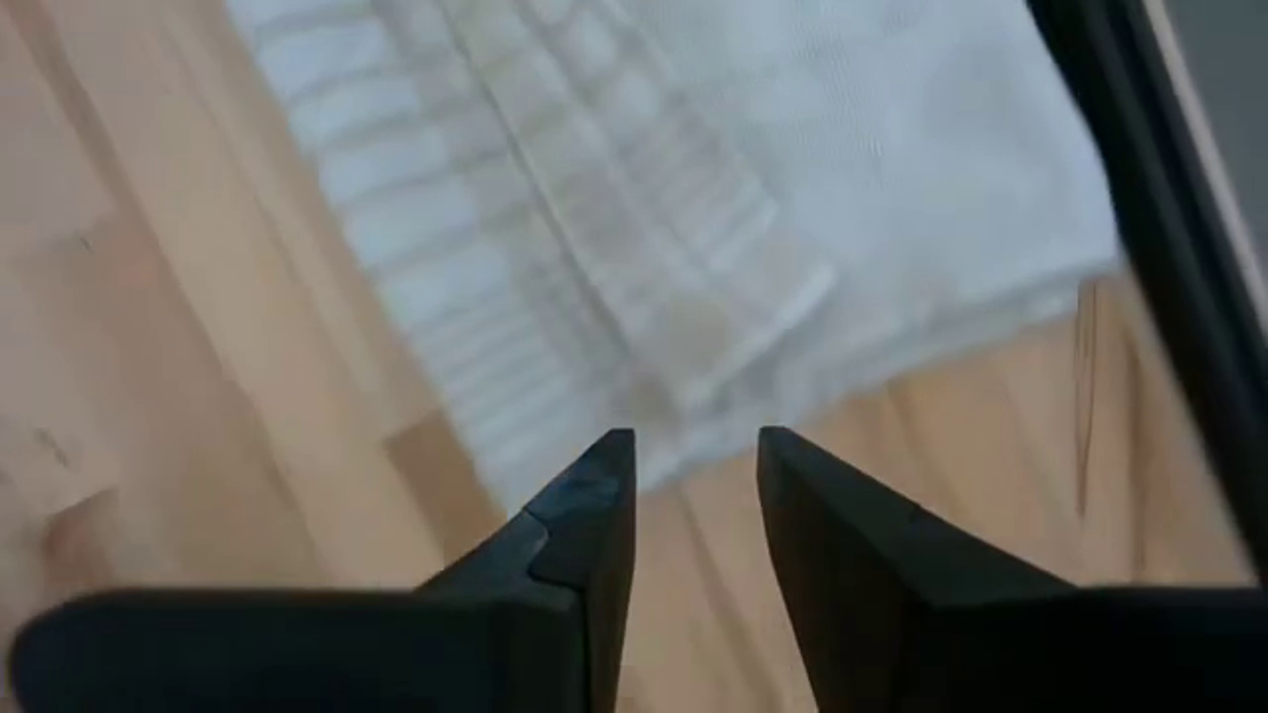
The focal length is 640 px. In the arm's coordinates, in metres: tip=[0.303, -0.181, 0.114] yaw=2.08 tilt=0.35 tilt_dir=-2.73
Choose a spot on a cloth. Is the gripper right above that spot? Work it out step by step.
Cloth: pixel (698, 206)
Spot straight below the gripper: (649, 398)
Offset right in the picture ≈ 0.017 m
Offset up in the picture ≈ 0.070 m
Picture right, in the arm's axes = (cos(yaw), sin(yaw)) = (cos(2.08), sin(2.08)) = (-0.487, 0.873)
Picture up, in the arm's axes = (-sin(yaw), cos(yaw)) = (-0.873, -0.487)
Move = offset right * picture right + offset up * picture up = 0.017 * (-0.487, 0.873) + 0.070 * (-0.873, -0.487) = (-0.069, -0.019) m
Target = tip + move = (0.303, -0.181) + (-0.069, -0.019) = (0.234, -0.200) m
Length of the move = sqrt((-0.069)^2 + (-0.019)^2) = 0.072 m
Lined up (within 0.02 m)? 0.072 >= 0.02, so no
